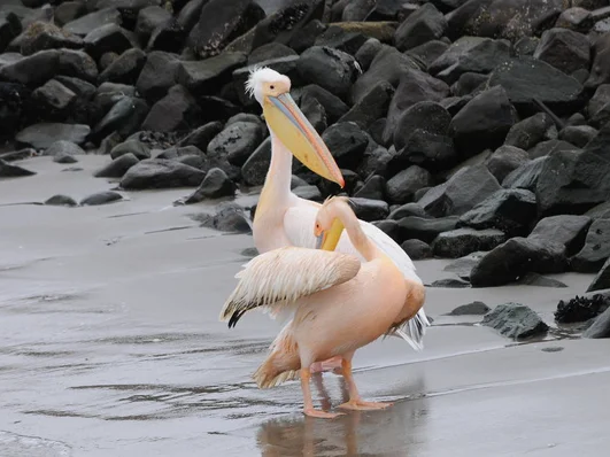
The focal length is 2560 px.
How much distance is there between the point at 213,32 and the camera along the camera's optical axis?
29232 mm

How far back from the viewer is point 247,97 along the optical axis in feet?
84.9

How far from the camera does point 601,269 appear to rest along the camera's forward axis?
12.7m

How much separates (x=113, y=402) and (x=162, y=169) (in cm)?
1186

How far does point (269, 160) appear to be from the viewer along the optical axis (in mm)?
21171

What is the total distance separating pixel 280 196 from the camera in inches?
511

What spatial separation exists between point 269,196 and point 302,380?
3.52 meters

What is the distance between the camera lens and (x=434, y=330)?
11.6 m

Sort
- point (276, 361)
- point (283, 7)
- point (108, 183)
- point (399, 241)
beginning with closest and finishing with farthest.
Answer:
1. point (276, 361)
2. point (399, 241)
3. point (108, 183)
4. point (283, 7)

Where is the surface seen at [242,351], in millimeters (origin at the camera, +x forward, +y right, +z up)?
(11445, -277, -552)

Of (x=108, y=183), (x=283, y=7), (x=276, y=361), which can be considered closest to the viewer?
(x=276, y=361)

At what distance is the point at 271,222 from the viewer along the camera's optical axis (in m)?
12.9

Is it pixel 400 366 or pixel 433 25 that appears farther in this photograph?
pixel 433 25

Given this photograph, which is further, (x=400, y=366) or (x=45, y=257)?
(x=45, y=257)

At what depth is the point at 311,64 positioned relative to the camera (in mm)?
24328

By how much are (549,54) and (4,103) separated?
25.6 feet

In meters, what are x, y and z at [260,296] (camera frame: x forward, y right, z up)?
(9.55, -0.17, -0.25)

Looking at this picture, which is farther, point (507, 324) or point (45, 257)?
point (45, 257)

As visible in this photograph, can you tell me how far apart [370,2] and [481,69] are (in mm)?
5471

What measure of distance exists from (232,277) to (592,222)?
2.11 m

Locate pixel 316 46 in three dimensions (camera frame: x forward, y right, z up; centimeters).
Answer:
(2497, 11, 178)

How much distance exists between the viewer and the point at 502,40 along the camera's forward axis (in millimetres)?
23989

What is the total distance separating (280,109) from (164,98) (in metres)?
13.6
